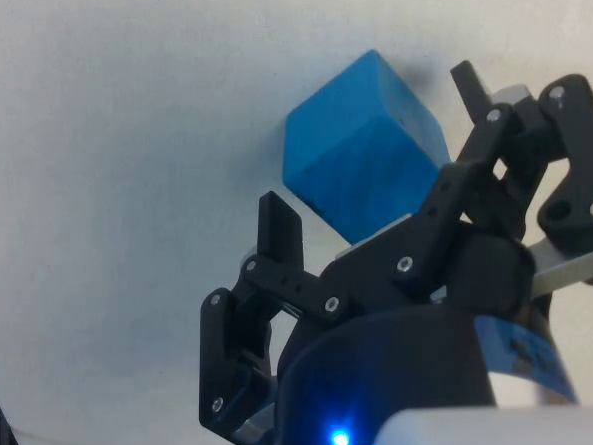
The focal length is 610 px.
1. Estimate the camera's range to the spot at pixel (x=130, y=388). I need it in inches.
16.3 inches
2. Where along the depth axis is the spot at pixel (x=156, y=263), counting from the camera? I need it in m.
0.335 metres
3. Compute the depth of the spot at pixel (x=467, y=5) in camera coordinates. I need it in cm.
23.7 centimetres
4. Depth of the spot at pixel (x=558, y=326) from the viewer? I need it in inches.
14.2 inches
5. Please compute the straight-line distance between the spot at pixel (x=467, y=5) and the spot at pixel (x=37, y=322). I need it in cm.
29.7 centimetres
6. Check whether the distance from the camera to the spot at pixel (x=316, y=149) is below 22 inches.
Yep
